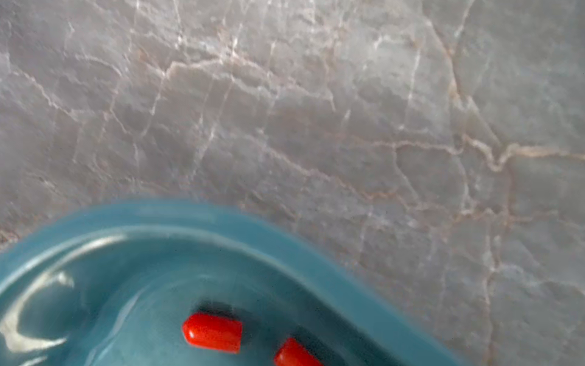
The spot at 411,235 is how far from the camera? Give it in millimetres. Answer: 134 millimetres.
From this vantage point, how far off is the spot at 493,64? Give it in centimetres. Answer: 14.2 centimetres.
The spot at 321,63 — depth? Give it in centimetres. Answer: 13.8 centimetres.
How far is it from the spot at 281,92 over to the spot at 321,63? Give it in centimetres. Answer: 1.4 centimetres.
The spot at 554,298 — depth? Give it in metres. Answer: 0.135 metres.
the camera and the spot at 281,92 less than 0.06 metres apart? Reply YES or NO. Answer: NO.
